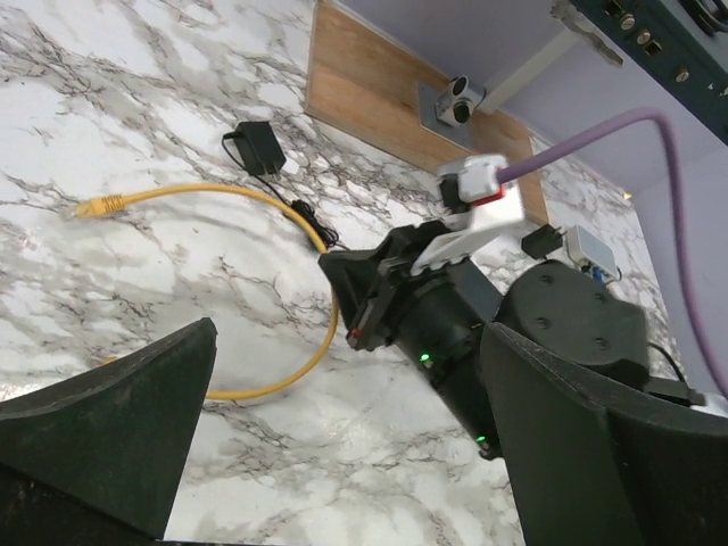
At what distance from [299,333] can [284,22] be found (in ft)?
1.407

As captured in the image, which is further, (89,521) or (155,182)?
(155,182)

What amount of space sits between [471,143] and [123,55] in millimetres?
478

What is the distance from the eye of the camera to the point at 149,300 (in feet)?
1.149

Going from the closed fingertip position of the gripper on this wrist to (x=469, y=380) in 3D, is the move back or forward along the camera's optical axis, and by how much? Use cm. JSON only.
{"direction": "forward", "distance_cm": 11.4}

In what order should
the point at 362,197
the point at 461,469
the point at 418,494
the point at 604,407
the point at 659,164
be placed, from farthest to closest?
the point at 659,164
the point at 362,197
the point at 461,469
the point at 418,494
the point at 604,407

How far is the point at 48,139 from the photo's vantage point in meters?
0.357

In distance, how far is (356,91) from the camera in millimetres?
588

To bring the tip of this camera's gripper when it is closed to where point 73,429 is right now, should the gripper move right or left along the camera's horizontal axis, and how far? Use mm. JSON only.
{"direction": "left", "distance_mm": 46}

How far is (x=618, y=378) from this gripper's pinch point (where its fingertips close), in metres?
0.131

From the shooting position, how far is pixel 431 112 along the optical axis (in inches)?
25.97

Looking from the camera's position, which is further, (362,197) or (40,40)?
(362,197)

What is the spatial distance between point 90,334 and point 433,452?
322 millimetres

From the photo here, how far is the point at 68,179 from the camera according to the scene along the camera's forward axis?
0.353 m

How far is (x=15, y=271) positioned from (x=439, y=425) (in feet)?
1.272

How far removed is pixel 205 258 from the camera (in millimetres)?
390

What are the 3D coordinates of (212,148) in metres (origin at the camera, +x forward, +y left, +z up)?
(0.441, 0.154, 0.129)

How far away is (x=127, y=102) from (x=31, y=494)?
428mm

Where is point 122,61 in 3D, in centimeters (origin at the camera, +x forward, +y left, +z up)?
(42.4, 23.6, 20.8)

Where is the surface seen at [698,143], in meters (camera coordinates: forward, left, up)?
(0.905, -0.682, 0.276)

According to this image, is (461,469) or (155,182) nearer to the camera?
(155,182)

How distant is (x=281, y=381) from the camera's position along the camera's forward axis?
0.384 meters

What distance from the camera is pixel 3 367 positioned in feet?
0.933

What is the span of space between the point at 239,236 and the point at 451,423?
28.8cm

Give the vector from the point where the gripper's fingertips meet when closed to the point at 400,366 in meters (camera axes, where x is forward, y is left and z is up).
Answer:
(0.313, -0.041, -0.073)

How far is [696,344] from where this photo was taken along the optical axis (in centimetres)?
85.0

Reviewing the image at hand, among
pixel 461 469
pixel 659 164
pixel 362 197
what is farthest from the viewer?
pixel 659 164
